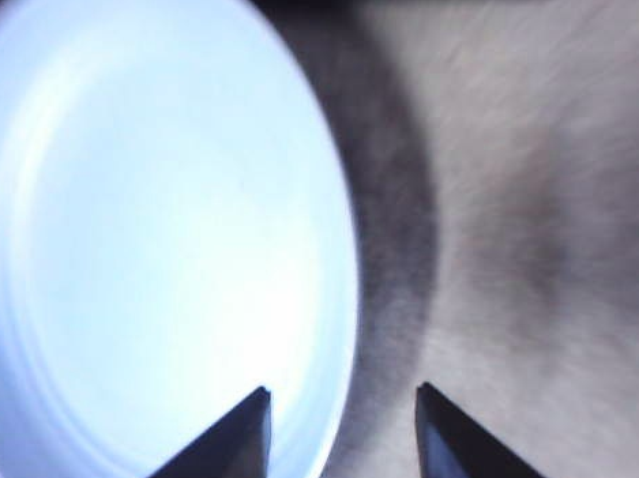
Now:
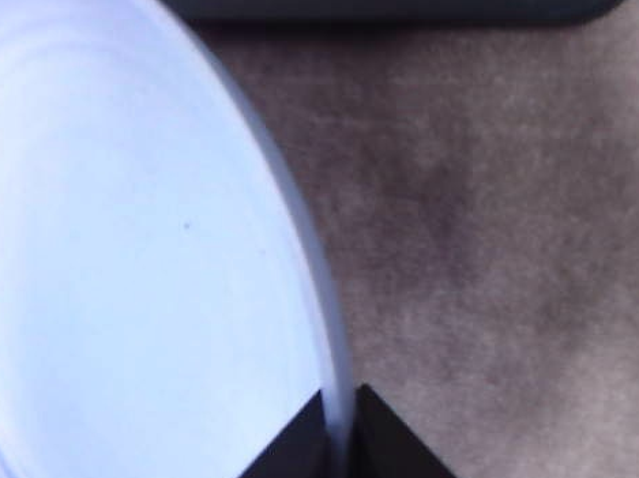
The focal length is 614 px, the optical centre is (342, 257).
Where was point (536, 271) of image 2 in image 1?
[507, 281]
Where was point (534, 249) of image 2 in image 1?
[506, 256]
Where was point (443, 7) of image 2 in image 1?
out of view
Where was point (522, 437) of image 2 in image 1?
hidden
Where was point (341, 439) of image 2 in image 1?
on the gripper
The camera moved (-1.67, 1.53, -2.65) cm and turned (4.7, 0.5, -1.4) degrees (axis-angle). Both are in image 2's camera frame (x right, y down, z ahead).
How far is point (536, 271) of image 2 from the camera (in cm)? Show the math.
In image 1: (507, 281)
Lens distortion: small
With the camera's turn undone = (507, 281) rotated by (-4.7, -0.5, 1.4) degrees = (501, 336)
Parallax in y = 336 - 271 = 65 px
Pixels from centre = 336 - 257 = 79 px
Depth = (focal length × move down - pixels from centre × move ahead) / parallax = (614 × 1.53 - 79 × (-2.65)) / 65 = (939.42 - (-209.35)) / 65 = 1148.77 / 65 = 17.7 cm
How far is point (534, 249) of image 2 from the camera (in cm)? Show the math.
In image 1: (506, 256)
Lens distortion: small
With the camera's turn undone = (506, 256) rotated by (-4.7, -0.5, 1.4) degrees = (500, 310)
Parallax in y = 310 - 249 = 61 px
Pixels from centre = 310 - 257 = 53 px
Depth = (focal length × move down - pixels from centre × move ahead) / parallax = (614 × 1.53 - 53 × (-2.65)) / 61 = (939.42 - (-140.45)) / 61 = 1079.87 / 61 = 17.7 cm
